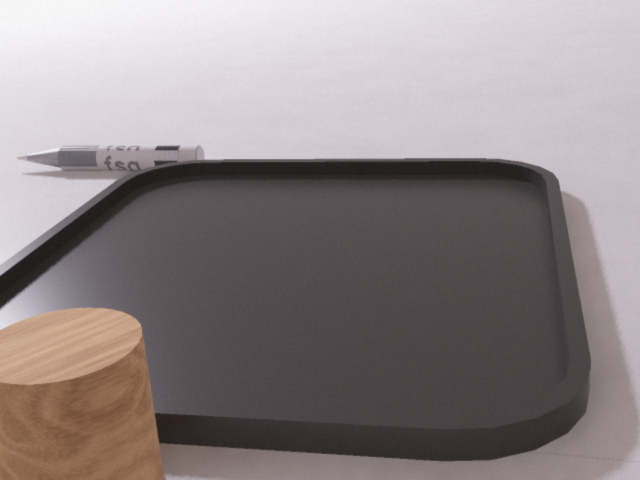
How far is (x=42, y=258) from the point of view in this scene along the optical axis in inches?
18.28

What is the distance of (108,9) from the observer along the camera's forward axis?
180.1cm

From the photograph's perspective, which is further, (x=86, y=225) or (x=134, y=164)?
(x=134, y=164)

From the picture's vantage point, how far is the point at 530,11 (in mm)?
1351

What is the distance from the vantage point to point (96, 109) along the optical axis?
0.849 metres

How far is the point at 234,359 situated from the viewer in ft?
1.148

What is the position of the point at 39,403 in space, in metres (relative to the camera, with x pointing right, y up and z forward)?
(-0.076, -0.045, 0.240)

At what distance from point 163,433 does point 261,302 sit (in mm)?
109

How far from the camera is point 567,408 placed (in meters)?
0.290

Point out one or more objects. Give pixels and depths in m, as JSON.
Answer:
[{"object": "marker", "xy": [115, 156], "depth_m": 0.625}]

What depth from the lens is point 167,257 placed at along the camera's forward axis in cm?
45.9

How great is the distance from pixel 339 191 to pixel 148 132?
10.18 inches

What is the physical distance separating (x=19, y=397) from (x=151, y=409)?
0.043 metres

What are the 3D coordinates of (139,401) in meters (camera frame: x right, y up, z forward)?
(-0.053, -0.047, 0.259)

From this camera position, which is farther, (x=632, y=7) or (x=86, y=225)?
(x=632, y=7)

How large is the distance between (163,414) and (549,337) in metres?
0.156

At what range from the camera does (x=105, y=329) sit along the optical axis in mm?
267

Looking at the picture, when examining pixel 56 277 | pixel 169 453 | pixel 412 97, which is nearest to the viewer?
pixel 169 453
